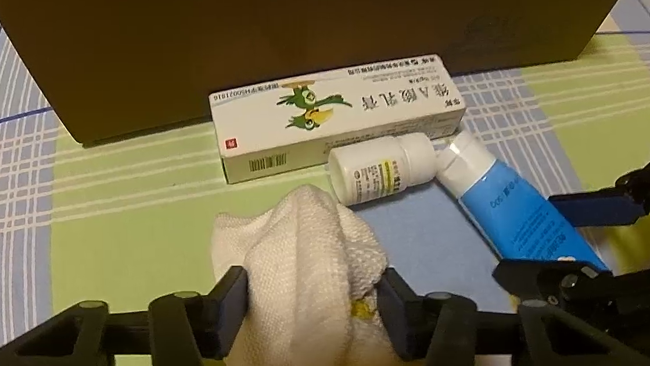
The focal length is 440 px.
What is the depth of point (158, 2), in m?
0.152
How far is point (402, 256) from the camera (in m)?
0.200
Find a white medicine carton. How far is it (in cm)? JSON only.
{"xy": [279, 125], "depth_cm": 20.0}
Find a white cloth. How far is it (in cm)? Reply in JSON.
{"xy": [308, 336], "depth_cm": 12.5}
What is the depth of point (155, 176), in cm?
21.2
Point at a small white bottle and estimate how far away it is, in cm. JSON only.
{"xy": [379, 167], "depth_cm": 19.2}
